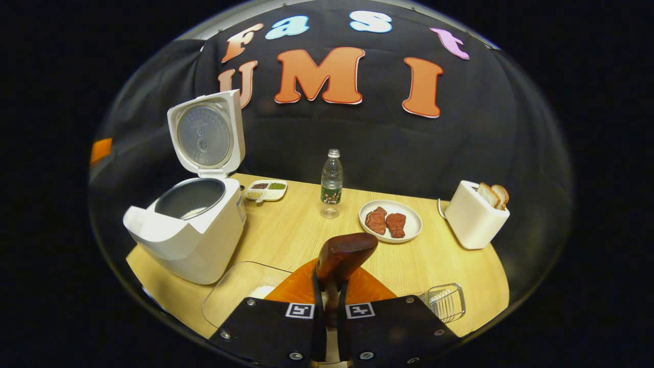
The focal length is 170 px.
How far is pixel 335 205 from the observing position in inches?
19.14

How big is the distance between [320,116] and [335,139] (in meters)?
0.128

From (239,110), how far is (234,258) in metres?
0.394

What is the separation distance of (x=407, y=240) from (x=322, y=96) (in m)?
0.645

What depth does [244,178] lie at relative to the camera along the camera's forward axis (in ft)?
2.550

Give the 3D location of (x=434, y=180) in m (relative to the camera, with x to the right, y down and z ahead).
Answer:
(0.492, -0.032, 0.639)

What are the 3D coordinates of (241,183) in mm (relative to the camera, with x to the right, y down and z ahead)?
(-423, -20, 724)

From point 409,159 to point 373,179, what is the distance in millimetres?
191

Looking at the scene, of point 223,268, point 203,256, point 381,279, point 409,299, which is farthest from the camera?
point 381,279

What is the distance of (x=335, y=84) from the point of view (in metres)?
0.525

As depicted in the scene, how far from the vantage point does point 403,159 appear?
628 millimetres

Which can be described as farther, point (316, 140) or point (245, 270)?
point (316, 140)

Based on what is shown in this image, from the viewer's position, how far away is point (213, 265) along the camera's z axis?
0.217 meters

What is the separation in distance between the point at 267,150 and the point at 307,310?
2.557 feet

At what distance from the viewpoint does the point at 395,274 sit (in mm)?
298

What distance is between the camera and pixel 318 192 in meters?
0.663

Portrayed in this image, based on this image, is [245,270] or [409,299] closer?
[409,299]

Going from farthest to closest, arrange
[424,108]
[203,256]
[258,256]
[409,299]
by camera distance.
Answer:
[424,108] > [258,256] > [203,256] > [409,299]

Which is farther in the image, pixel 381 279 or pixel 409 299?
pixel 381 279

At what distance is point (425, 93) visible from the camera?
0.464 metres

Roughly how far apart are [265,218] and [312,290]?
44.3 centimetres

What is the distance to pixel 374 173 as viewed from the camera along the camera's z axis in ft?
2.254

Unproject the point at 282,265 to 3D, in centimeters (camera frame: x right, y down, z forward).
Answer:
(-10.2, 20.2, 32.4)
